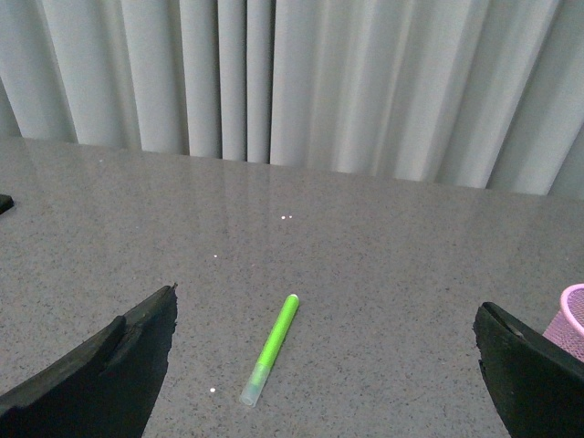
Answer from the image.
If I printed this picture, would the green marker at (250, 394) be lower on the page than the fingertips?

yes

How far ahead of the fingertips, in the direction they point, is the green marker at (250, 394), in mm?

121

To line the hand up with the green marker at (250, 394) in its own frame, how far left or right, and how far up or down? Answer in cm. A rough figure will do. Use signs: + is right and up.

-4, -22

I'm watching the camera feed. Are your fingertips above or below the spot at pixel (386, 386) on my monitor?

above

